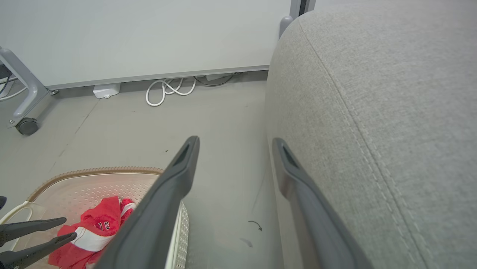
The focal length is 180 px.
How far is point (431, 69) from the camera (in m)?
0.145
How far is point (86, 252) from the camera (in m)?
0.287
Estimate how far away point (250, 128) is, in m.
0.587
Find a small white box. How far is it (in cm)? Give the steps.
Pixel: (106, 90)
Edges: (93, 92), (119, 90)
Apparent size = √((119 − 93)² + (92 − 90)²) = 26 px
Physical size ≈ 10.0 cm
Depth = focal length × physical size ÷ apparent size = 180 × 10.0 ÷ 26 = 69.2 cm
